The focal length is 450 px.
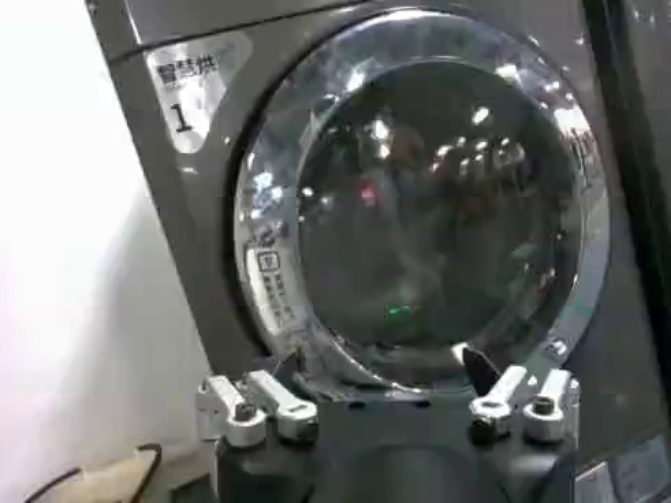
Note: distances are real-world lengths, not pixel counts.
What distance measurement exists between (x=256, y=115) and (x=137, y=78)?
13.8 cm

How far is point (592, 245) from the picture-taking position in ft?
2.10

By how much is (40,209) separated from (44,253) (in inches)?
4.48

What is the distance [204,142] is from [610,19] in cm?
63.4

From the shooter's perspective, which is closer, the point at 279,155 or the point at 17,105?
the point at 279,155

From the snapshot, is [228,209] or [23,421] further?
[23,421]

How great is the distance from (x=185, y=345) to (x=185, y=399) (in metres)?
0.16

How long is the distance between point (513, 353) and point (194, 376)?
0.98 m

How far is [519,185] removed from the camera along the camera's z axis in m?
0.66

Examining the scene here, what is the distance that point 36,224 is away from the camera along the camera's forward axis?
121.4 centimetres

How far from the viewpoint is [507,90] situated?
609mm

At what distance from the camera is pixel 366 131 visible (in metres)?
0.62

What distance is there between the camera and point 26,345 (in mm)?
1221

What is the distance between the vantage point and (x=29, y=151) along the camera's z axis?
1.20 m

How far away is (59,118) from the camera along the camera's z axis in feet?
3.97

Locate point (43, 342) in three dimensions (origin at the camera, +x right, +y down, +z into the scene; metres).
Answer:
(-0.770, 0.240, 1.230)

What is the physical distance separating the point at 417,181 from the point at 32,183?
3.491ft

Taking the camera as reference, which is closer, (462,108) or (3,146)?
(462,108)

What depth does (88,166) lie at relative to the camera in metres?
1.23

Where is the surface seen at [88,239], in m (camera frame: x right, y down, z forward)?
(-0.658, -0.031, 1.242)

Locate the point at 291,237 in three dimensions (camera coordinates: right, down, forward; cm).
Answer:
(-5.4, -1.8, 56.9)
